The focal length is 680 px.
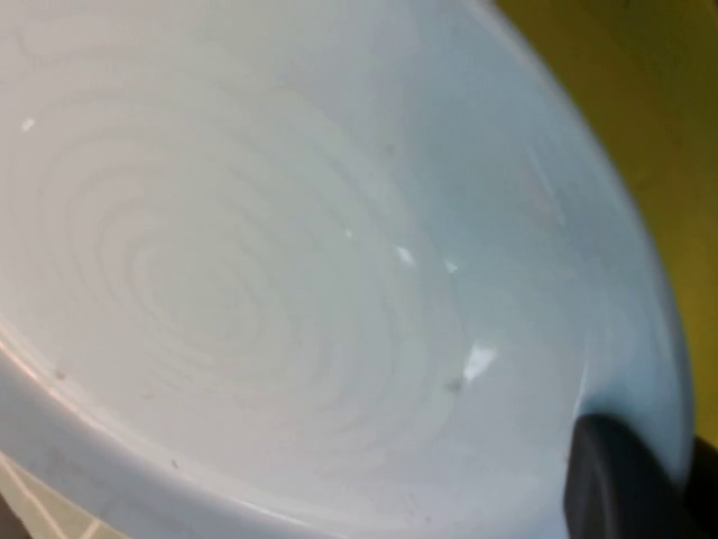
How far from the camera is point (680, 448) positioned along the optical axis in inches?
3.90

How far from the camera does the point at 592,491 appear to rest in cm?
9.8

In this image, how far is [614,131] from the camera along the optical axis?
13.9cm

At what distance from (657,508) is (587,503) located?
20mm

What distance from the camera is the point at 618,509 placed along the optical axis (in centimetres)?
8.3

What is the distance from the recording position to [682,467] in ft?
0.315

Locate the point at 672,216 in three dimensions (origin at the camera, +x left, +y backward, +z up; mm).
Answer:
(-64, -136, 12)

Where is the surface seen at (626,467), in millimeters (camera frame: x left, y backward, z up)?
(-38, -93, -26)

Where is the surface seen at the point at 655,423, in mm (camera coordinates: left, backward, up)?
(-49, -109, -23)

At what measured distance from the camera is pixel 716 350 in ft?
0.449

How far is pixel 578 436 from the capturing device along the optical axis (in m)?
0.110

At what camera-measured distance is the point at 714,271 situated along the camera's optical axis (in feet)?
0.442

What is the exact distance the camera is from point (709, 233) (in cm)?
13.4
